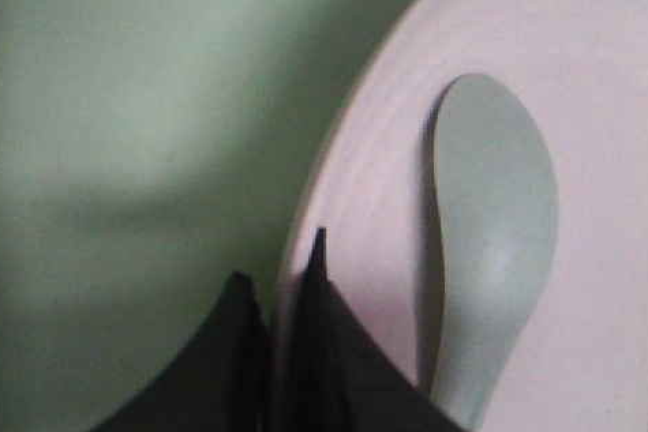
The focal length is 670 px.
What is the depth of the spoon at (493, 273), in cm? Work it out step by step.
Physical size ≈ 8.2 cm
Endpoints: (493, 390), (495, 79)
Size in the image = √((495 − 493)² + (390 − 79)²) = 311 px
Depth = focal length × physical size / size in the image = 670 × 8.2 / 311 = 17.7 cm
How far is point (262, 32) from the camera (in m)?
0.165
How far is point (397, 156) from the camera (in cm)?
16.2
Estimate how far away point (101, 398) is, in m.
0.138
